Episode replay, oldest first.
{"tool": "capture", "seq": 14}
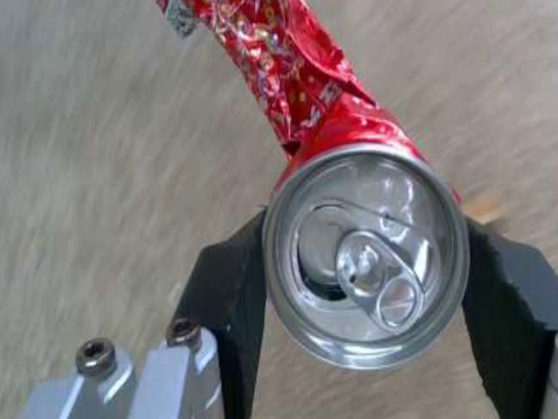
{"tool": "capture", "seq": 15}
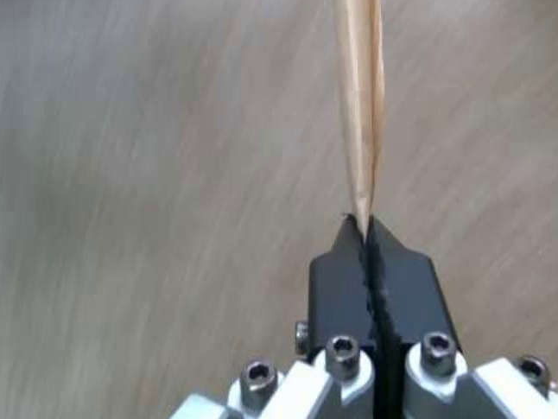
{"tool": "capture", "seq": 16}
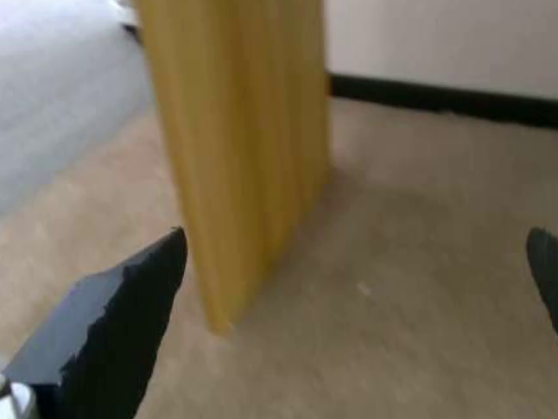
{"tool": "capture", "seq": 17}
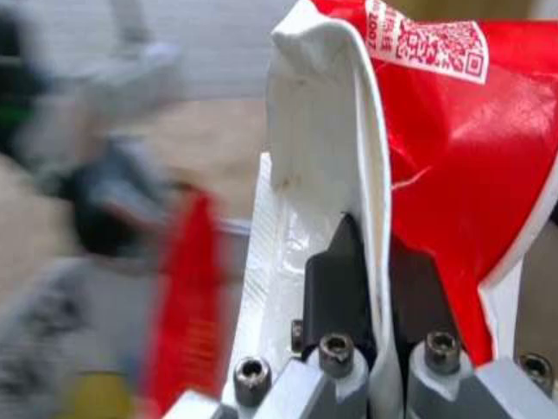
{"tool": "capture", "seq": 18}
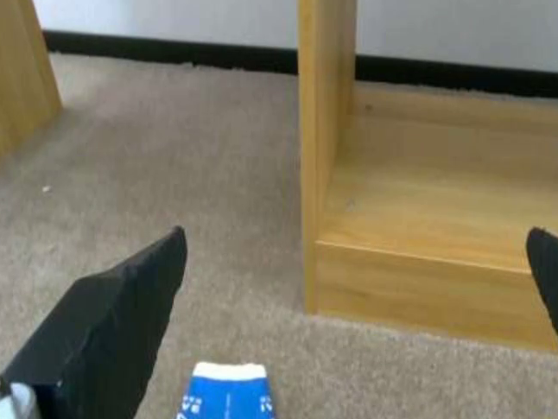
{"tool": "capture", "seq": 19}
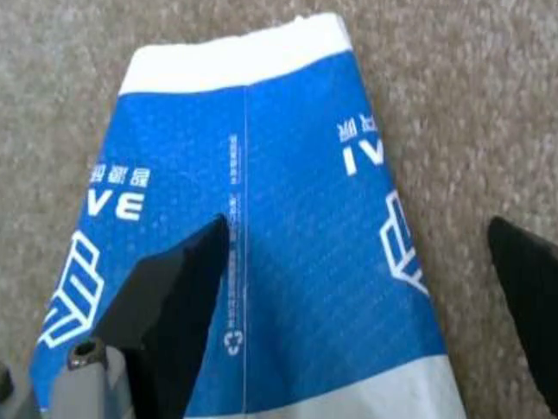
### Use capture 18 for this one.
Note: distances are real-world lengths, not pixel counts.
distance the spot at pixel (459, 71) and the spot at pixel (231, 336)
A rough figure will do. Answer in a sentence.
The spot at pixel (459, 71) and the spot at pixel (231, 336) sit about 768 millimeters from each other.

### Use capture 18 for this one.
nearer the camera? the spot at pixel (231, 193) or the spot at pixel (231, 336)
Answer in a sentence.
Of the spot at pixel (231, 193) and the spot at pixel (231, 336), the shallower in depth is the spot at pixel (231, 336).

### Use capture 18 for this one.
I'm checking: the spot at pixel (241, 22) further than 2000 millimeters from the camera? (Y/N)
N

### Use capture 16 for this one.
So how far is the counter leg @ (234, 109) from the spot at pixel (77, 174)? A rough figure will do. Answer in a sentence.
Taking depth into account, the counter leg @ (234, 109) and the spot at pixel (77, 174) are 576 millimeters apart.

